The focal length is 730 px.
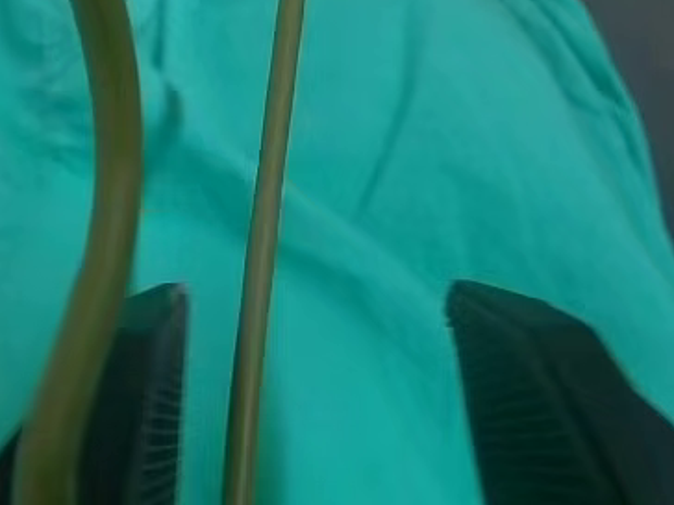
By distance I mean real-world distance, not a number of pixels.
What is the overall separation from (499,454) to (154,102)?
0.406 ft

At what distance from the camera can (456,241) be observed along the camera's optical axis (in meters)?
0.191

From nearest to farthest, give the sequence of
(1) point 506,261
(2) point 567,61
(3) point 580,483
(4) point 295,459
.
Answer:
(3) point 580,483
(4) point 295,459
(1) point 506,261
(2) point 567,61

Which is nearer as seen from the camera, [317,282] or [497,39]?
[317,282]

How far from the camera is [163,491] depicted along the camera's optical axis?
8.0 centimetres

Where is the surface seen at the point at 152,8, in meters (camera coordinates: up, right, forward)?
(0.066, -0.049, 0.190)

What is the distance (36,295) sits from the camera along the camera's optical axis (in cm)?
14.3

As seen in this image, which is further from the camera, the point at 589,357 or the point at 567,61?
the point at 567,61

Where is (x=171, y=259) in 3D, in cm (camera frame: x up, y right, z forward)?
(-0.2, -3.7, 16.2)

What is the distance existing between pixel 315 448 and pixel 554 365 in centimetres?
7.3

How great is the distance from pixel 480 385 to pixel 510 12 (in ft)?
0.681

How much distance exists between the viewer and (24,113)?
17.0 cm

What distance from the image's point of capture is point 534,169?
0.685ft

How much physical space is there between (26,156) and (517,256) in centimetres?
12.5

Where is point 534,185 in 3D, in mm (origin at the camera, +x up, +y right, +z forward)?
(18, 54, 206)

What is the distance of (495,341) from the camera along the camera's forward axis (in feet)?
0.290

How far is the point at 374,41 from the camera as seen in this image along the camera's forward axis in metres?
0.210

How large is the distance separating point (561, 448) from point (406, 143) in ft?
0.447

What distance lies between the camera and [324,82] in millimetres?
197

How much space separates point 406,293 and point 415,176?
0.037 meters

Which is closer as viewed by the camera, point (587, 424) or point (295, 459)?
point (587, 424)

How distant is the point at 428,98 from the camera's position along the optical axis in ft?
0.677

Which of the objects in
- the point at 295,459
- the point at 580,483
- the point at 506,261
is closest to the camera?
the point at 580,483
